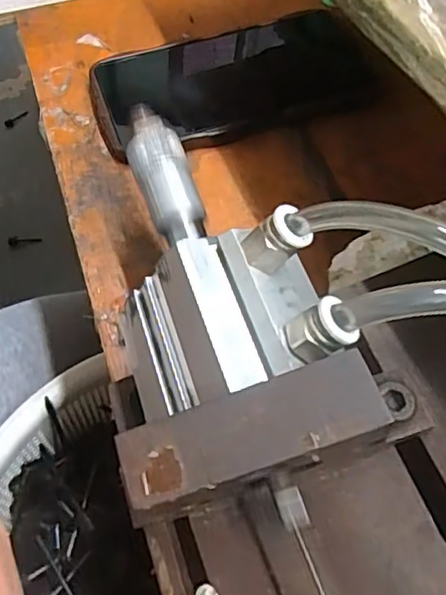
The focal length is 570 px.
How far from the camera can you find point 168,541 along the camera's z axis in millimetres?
226

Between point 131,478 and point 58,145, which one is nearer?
point 131,478

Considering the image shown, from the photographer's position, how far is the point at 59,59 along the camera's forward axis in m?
0.339

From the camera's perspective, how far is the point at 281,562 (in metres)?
0.217

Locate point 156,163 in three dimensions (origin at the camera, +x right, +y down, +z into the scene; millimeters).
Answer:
(-27, -56, 227)

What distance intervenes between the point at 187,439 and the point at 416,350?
107 millimetres

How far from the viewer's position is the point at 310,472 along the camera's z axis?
0.223 meters

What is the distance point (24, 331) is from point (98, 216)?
0.725 feet

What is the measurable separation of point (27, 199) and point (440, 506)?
1.051 m

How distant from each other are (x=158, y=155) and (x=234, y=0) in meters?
0.216

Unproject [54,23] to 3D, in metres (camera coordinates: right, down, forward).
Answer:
(-0.115, -0.189, 0.353)

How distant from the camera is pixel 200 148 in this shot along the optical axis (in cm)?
32.0

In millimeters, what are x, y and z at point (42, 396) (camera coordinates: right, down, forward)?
(-136, 71, 429)

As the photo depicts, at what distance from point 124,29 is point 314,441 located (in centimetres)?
30.7

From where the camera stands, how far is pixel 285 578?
216 mm

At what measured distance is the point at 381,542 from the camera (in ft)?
0.704

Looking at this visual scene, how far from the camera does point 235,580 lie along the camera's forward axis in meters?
0.217

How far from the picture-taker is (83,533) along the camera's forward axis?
16.14 inches
